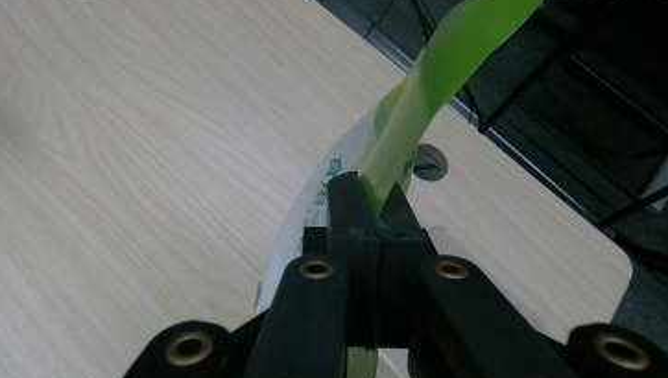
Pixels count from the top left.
camera-to-surface at <226, 41> distance: 48.8 centimetres
camera range to the surface at <67, 310>: 34.0 centimetres
farther item, the surface at <524, 152> vs the surface at <34, 80>: The surface at <524, 152>
camera-to-surface at <21, 183> distance: 37.5 centimetres
the surface at <23, 83> observed depth: 41.6 centimetres
the surface at <506, 135> camera depth: 138.5 centimetres
range the surface at <506, 135> to the surface at <34, 80>: 133.2 centimetres
